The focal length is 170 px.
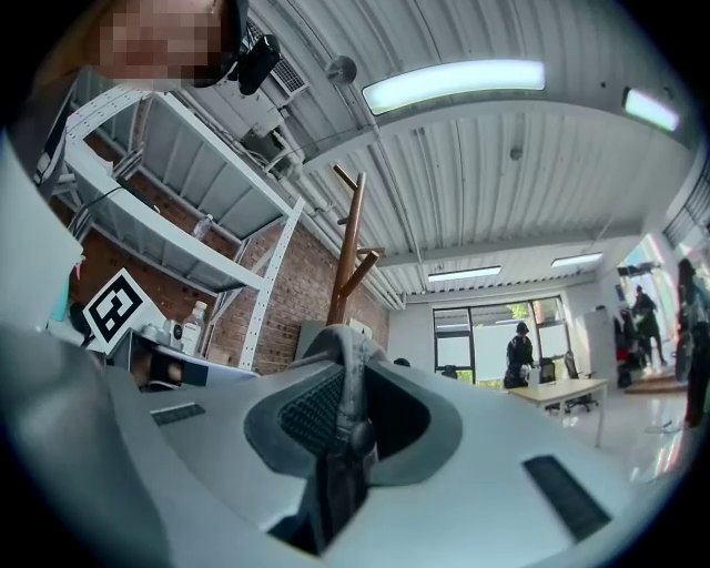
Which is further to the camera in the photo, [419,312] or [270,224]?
[419,312]

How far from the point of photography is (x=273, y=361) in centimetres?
132.7

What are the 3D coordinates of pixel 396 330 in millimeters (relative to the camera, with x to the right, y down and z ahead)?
(1034, 1278, 4207)

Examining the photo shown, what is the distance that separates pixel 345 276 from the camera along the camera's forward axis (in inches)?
11.95

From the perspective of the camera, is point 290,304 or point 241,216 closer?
point 241,216

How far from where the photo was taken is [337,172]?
431mm

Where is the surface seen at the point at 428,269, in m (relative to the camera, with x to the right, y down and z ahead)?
(1.405, -0.236, 3.121)

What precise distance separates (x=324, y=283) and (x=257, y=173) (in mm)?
1420

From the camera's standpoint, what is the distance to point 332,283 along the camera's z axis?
7.462 ft

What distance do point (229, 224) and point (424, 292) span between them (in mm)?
4187

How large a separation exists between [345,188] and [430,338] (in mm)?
3704

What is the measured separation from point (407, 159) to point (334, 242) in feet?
4.082

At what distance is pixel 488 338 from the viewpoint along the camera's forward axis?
3235mm

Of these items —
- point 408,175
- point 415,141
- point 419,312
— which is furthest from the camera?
point 419,312

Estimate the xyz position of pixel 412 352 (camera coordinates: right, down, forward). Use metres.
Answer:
(1.346, 1.738, 3.797)

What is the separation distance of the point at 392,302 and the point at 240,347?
10.799 ft

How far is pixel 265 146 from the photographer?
115.4 centimetres

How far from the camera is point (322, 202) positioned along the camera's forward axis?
1.522 metres

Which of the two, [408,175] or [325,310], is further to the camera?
[325,310]

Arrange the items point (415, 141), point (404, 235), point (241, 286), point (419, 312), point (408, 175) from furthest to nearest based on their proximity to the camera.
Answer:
point (419, 312)
point (404, 235)
point (408, 175)
point (415, 141)
point (241, 286)

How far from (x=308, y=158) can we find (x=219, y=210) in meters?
1.021

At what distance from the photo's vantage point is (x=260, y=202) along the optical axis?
780 millimetres

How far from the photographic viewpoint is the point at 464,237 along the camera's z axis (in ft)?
7.295
